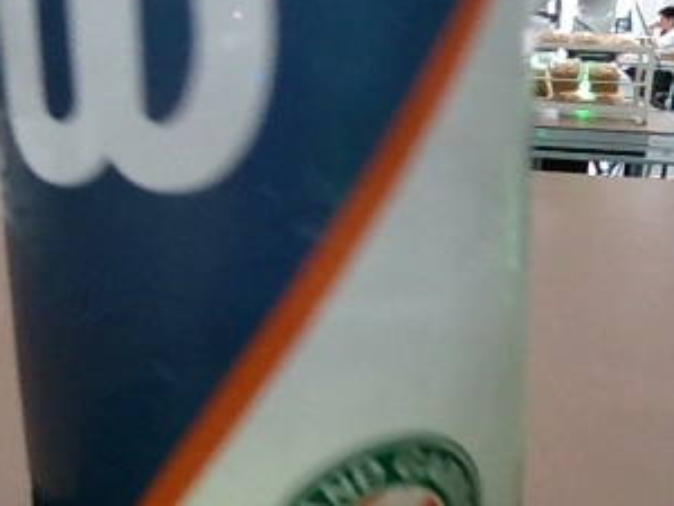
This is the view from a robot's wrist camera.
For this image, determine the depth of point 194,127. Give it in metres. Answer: 0.089 m or so.
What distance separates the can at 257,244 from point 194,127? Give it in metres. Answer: That's roughly 0.014 m.
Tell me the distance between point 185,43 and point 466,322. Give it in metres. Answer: roughly 0.046 m
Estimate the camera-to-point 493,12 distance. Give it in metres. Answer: Approximately 0.096 m.
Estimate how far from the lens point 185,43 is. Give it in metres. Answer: Maybe 0.087 m.
